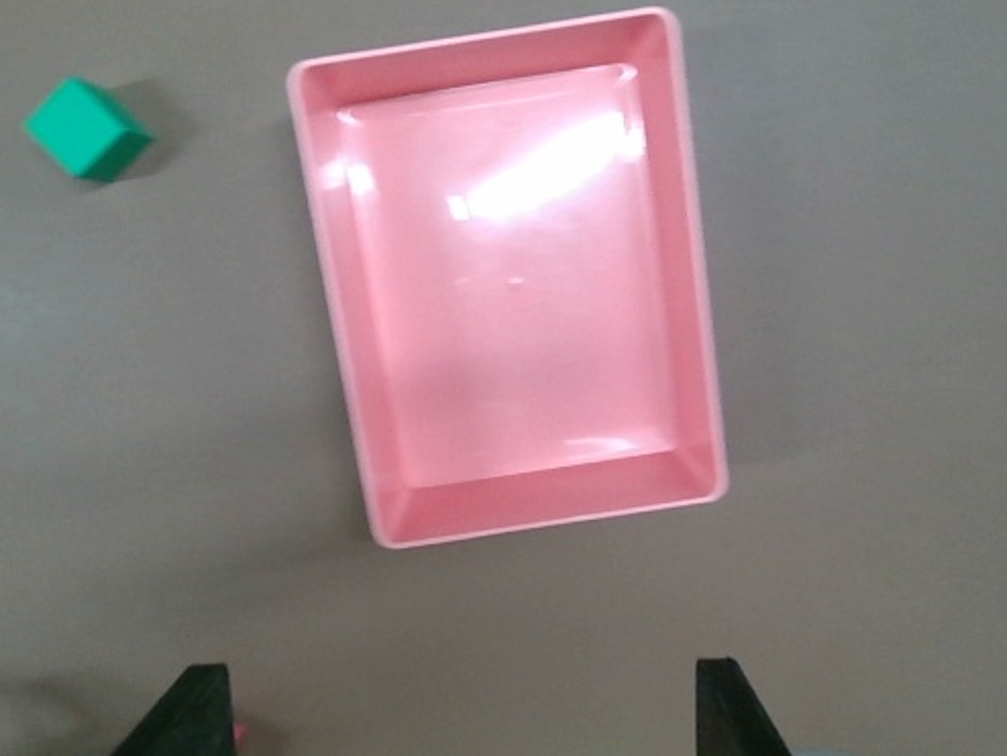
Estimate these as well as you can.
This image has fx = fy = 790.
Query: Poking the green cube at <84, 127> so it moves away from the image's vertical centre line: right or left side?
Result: right
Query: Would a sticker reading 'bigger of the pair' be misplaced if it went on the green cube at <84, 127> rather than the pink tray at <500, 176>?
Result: yes
